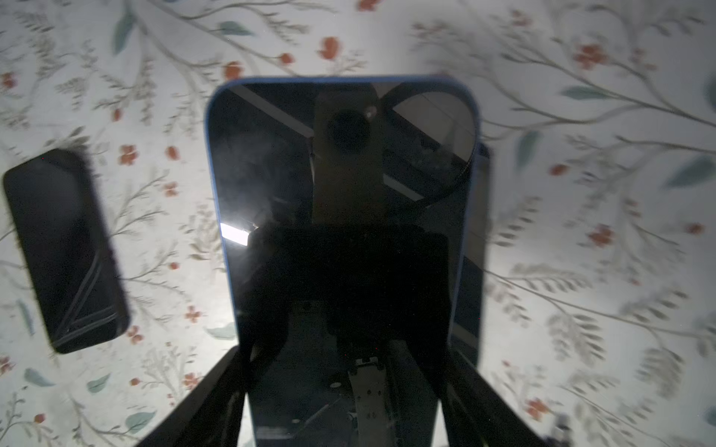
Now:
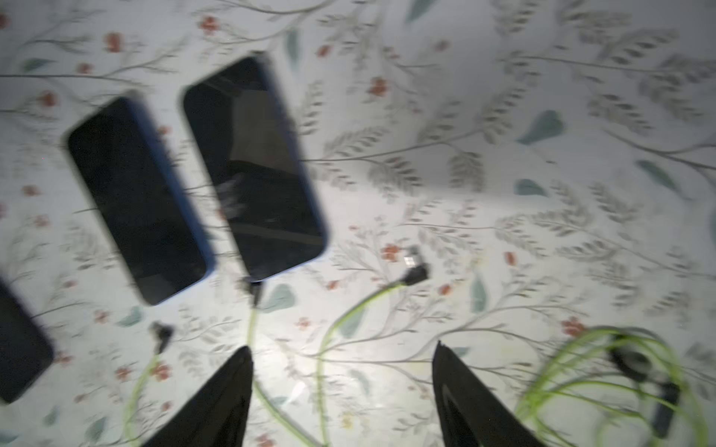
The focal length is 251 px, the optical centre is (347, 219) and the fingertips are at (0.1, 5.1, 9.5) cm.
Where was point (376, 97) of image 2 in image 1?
[595, 245]
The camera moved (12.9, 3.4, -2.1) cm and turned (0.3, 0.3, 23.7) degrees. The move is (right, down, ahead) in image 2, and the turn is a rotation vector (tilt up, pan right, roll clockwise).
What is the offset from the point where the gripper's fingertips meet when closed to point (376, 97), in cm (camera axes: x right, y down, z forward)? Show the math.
Same point in image 1: (595, 245)
Lens distortion: small
Without the rotation = (595, 245) rotated by (-0.3, -0.3, -23.7) degrees = (582, 145)
Disparity in x = 582 - 376 = 206 px
Pixels from centre = 582 - 347 = 235 px
Depth = (focal length * move right - pixels from centre * move ahead) / disparity = (251 * 12.9 - 235 * (-2.1)) / 206 = (3237.9 - (-493.5)) / 206 = 3731.4 / 206 = 18.1 cm
Right of the camera ~ 2.2 cm
Down from the camera ~ -8.2 cm
From the fingertips = (right, down, depth) - fingertips = (2.2, -8.2, 18.1) - (0.1, 5.1, 9.5) = (2.1, -13.3, 8.6) cm
Would closing now pinch that exact spot? no
